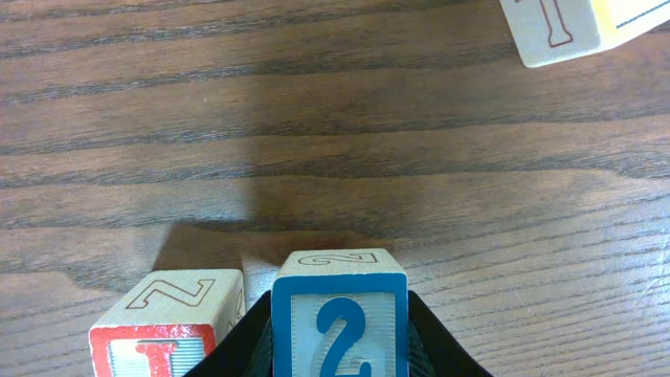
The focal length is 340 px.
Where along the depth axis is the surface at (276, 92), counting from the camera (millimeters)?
99 mm
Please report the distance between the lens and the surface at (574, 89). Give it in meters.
0.102 m
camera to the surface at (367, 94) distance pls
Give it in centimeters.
10.0 cm
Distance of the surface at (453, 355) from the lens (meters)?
0.060 m
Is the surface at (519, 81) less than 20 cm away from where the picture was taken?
yes
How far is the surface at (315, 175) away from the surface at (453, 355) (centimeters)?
6.2 cm
